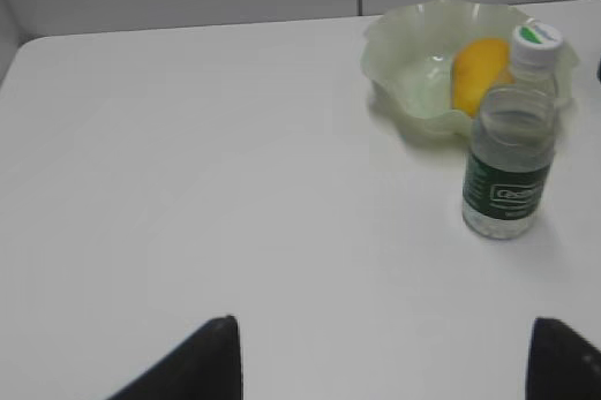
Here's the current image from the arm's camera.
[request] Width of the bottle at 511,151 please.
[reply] approximately 5.5cm
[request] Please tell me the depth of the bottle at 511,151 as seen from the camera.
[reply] approximately 39.1cm
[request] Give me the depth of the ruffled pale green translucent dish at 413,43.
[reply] approximately 61.5cm
